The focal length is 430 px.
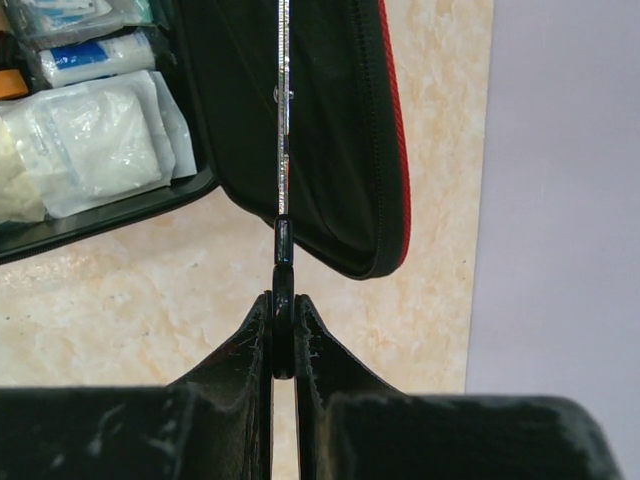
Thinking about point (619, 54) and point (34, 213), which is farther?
point (619, 54)

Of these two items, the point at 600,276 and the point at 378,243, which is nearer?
the point at 378,243

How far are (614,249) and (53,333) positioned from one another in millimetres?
574

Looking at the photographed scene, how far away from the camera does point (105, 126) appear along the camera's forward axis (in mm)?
321

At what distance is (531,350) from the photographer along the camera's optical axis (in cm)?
58.1

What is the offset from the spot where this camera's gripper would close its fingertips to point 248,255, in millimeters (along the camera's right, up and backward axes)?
(-66, 5, -313)

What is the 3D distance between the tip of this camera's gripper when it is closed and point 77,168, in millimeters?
266

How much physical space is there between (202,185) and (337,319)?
0.268 metres

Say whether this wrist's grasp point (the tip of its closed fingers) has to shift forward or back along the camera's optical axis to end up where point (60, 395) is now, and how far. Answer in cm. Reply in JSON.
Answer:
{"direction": "back", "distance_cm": 11.6}

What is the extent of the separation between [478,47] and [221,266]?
41.4 cm

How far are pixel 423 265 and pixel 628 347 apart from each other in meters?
0.237

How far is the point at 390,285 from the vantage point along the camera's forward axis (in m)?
0.569

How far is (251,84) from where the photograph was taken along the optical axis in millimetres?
212

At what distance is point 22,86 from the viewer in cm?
30.4

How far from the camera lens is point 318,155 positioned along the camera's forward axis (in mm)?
165

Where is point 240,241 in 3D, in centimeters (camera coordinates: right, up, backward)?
(-8.5, -0.2, -45.4)

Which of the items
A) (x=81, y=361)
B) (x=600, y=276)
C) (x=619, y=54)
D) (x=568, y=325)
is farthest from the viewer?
(x=568, y=325)

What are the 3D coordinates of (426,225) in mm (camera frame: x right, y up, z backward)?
(138, 19, -574)

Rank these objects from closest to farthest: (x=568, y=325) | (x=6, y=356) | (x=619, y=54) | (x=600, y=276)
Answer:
(x=6, y=356), (x=619, y=54), (x=600, y=276), (x=568, y=325)

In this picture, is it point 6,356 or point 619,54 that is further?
point 619,54

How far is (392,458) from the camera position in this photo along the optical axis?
31mm

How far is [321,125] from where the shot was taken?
158 mm

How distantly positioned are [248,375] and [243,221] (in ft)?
1.244

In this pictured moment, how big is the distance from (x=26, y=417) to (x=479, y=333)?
2.252 ft

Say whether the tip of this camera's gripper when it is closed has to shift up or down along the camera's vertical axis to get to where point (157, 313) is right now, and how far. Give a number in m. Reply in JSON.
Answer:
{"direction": "down", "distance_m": 0.053}

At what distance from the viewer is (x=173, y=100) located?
1.171 ft

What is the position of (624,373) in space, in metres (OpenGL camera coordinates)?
(0.332, -0.146, -0.484)
